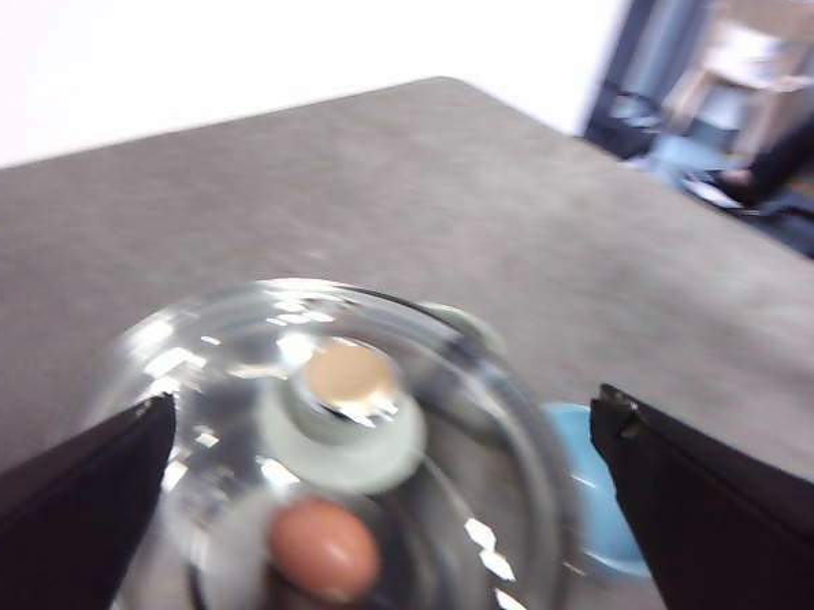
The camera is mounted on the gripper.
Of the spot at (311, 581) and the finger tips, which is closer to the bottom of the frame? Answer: The spot at (311, 581).
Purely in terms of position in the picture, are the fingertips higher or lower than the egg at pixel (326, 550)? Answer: Higher.
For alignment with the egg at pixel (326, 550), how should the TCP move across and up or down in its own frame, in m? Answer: 0.030 m left and 0.164 m down.
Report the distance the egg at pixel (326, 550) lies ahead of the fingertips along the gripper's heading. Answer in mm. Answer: 131 mm.
